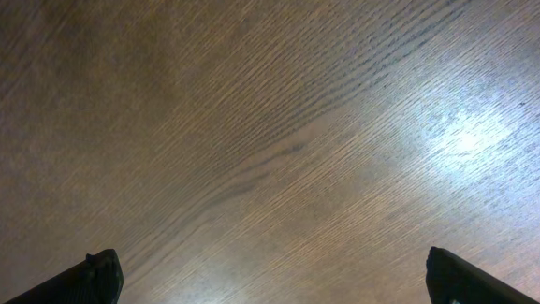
**Question:** Which of the point at 201,137 or the point at 275,6 is the shorter distance from the camera?
**Answer:** point at 275,6

**Question:** Which object, the point at 96,259 or the point at 330,47, has more distance to the camera?
**Answer:** point at 330,47

**Question:** Report the depth value at the point at 341,193. In meters, please. Digits only.
**Answer:** 0.248

**Question:** Estimate the camera's range to the point at 400,112. In meters, please. Digits only.
**Answer:** 0.222

**Question:** From the point at 400,112, how far is the point at 261,93 (meters)? Digits only.
**Answer:** 0.102

**Question:** Distance of the point at 261,93 from the lens (meters)? Digits only.
**Answer:** 0.215

**Question:** Estimate the real-world distance between the point at 275,6 and the point at 201,137. In meters, please. Digits only.
**Answer:** 0.104

